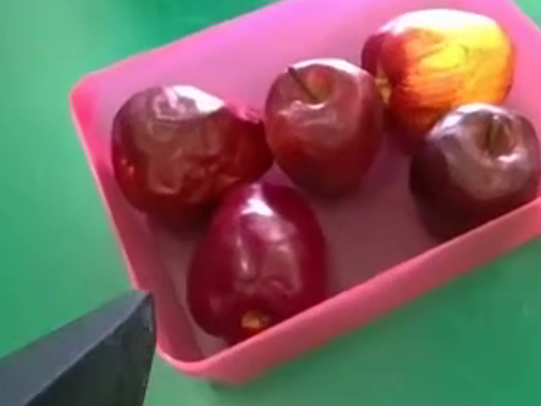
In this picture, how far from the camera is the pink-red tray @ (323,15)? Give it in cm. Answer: 37.2 cm
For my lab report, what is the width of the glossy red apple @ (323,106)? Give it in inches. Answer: 2.4 in
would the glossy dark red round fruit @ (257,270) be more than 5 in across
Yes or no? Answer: No
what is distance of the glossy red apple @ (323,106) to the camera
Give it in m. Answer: 0.303 m
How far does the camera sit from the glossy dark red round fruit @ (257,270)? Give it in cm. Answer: 27.5 cm
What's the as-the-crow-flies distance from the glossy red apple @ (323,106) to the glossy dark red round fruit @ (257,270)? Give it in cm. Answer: 9.2 cm
